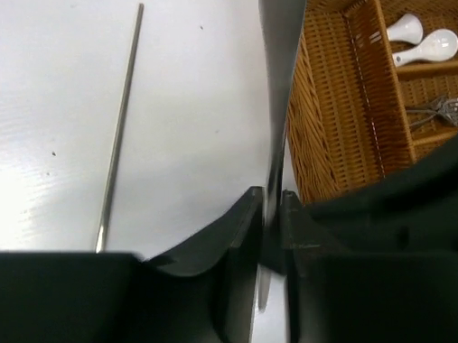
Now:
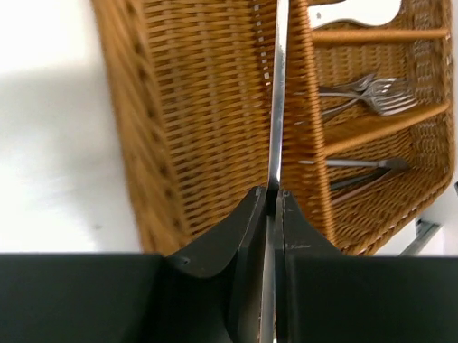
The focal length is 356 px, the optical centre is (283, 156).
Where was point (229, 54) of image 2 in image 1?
[343, 88]
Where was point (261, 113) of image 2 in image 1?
[366, 125]
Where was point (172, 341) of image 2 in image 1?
on the gripper
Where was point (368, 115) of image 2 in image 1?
[445, 127]
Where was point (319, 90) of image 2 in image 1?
[405, 108]
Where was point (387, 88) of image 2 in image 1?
[457, 106]
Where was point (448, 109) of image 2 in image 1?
out of view
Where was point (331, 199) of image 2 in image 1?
hidden
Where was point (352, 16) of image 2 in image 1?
[423, 56]
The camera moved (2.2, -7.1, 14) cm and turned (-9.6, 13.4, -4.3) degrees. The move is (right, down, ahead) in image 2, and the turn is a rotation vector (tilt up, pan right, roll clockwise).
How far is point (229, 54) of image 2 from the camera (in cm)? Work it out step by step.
Match in image 1: (343, 88)
Lens distortion: small
With the camera's turn undone = (343, 88) rotated by (9.6, -13.4, 4.3) degrees = (267, 27)
Disparity in x = 267 - 229 = 38 px
Pixels from centre = 267 - 283 = -16 px
Depth = (focal length × move right - pixels from centre × move ahead) / disparity = (356 × 2.2 - (-16) × 14) / 38 = (783.2 - (-224)) / 38 = 1007.2 / 38 = 26.5 cm
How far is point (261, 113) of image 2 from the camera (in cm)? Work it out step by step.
Match in image 1: (366, 125)
Lens distortion: small
With the camera's turn undone = (366, 125) rotated by (9.6, -13.4, 4.3) degrees = (287, 68)
Disparity in y = 68 - 113 = -45 px
Pixels from centre = 68 - 156 = -88 px
Depth = (focal length × move down - pixels from centre × move ahead) / disparity = (356 × (-7.1) - (-88) × 14) / (-45) = (-2527.6 - (-1232)) / (-45) = -1295.6 / (-45) = 28.8 cm
